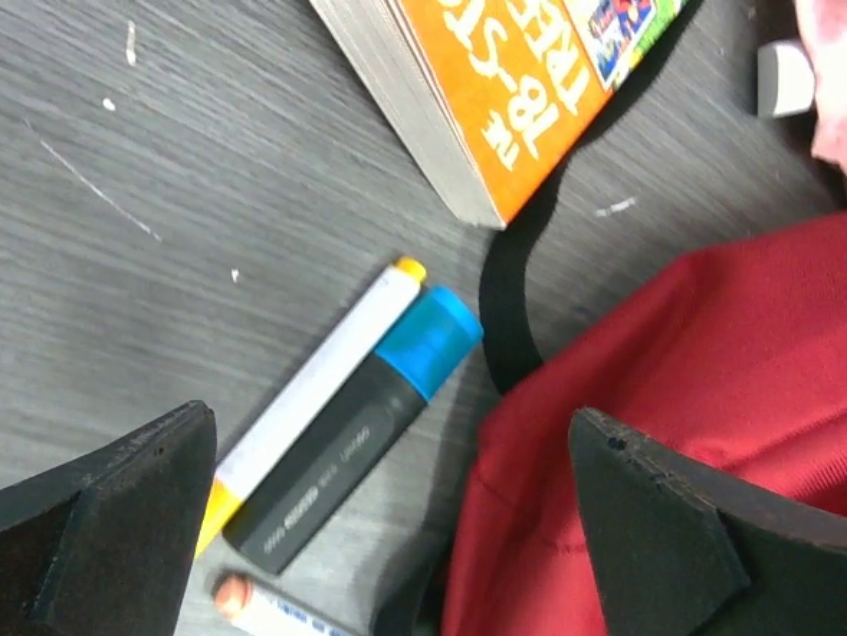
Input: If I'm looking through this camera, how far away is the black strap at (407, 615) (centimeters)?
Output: 21.2
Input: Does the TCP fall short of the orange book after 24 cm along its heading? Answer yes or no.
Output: No
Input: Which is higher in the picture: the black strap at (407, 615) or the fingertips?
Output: The fingertips
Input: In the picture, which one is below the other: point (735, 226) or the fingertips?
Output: The fingertips
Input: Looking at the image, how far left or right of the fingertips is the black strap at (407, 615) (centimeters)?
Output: right: 0.5
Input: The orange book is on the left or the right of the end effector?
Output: right
